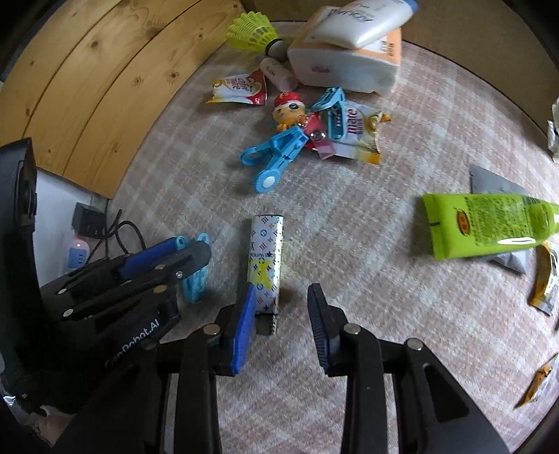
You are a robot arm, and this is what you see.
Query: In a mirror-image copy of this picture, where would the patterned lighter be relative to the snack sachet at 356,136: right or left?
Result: Right
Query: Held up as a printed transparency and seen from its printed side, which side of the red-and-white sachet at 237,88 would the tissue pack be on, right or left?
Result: Right
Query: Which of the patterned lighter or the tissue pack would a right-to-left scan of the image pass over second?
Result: The patterned lighter
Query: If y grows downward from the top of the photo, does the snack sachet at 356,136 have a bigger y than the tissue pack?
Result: Yes
